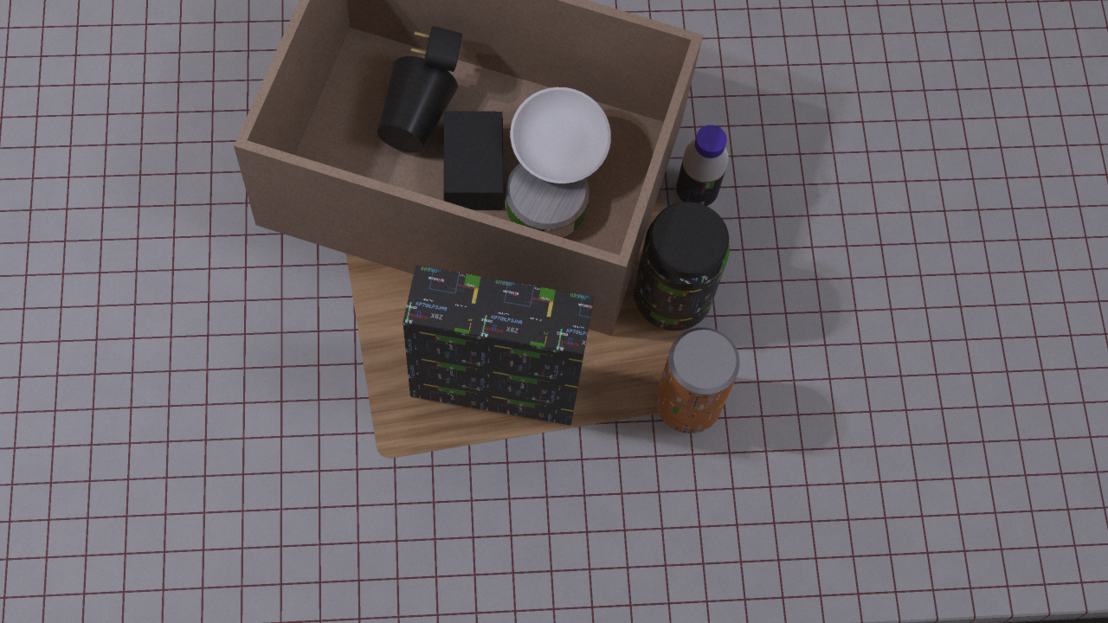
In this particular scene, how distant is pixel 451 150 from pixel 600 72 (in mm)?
174

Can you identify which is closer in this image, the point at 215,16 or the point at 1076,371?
the point at 1076,371

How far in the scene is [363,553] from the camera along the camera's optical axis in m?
1.546

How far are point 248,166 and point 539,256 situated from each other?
0.289 metres

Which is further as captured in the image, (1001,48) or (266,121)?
(1001,48)

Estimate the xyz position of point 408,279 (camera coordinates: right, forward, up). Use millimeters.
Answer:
(-147, 1656, 33)

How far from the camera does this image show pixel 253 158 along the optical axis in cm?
152.6

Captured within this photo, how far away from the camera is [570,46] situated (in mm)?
1659

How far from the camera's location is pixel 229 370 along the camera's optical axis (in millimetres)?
1609

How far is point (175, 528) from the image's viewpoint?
1.547m

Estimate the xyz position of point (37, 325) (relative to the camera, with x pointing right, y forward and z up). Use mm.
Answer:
(-510, 1618, -14)

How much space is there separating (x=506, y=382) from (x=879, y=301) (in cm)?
41.2

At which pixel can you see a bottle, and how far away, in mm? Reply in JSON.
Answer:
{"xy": [703, 167], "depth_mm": 1613}

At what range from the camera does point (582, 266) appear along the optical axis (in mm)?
1513

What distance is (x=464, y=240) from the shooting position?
1.543 meters

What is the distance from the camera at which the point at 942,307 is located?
1.672 meters

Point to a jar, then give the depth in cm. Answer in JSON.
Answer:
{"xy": [681, 266], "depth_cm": 151.8}

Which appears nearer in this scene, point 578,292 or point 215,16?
point 578,292

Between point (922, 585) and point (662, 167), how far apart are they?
1.550 ft
